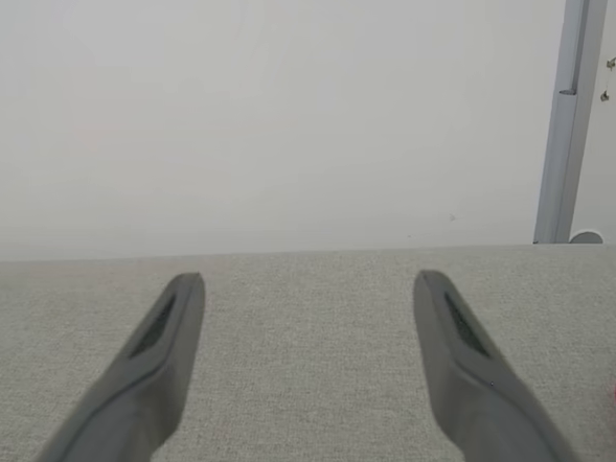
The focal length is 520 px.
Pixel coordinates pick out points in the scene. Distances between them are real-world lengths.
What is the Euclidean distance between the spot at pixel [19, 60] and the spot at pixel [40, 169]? ~13.1 centimeters.
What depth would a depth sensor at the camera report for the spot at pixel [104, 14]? ~53.1 centimeters.
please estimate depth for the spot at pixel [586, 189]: ~65.4 centimeters.
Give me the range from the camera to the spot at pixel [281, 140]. ~60.5 centimeters.
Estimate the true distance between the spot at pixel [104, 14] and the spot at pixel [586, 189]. ~61.2 centimeters.
